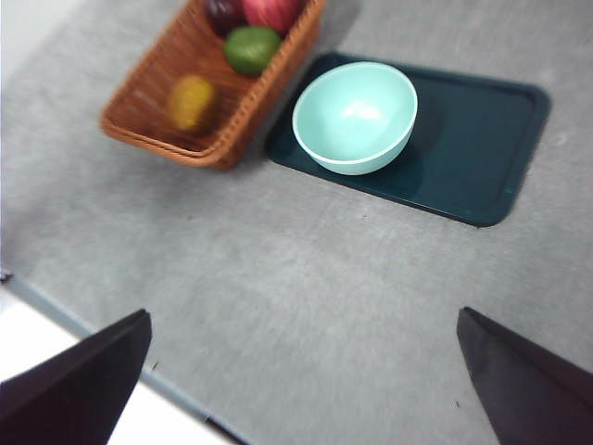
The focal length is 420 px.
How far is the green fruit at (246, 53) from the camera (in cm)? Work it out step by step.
Physical size: about 5.8 cm
Edge pixels: (235, 69), (264, 27)
Apparent size = sqrt((264 - 235)^2 + (69 - 27)^2) = 51 px
Distance = focal length * physical size / apparent size = 420 * 5.8 / 51 = 47.8 cm
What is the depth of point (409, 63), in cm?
48.2
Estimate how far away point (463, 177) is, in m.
0.398
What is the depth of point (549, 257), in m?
0.350
